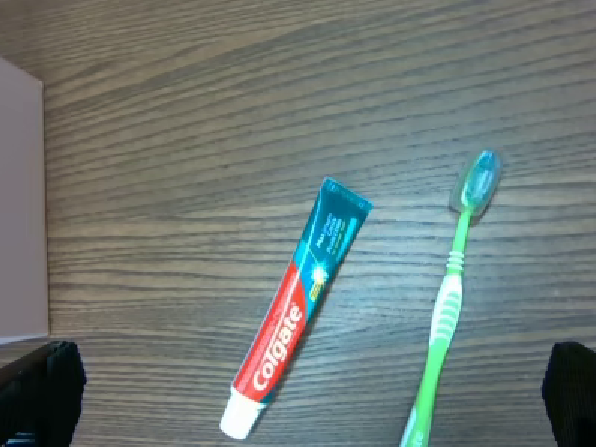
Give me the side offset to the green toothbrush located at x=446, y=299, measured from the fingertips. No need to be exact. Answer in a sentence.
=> To be in line with the green toothbrush located at x=446, y=299, the fingertips should slide 7 cm to the right.
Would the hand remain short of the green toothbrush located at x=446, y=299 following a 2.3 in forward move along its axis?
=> yes
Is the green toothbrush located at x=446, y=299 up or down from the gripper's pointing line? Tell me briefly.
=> Shift down.
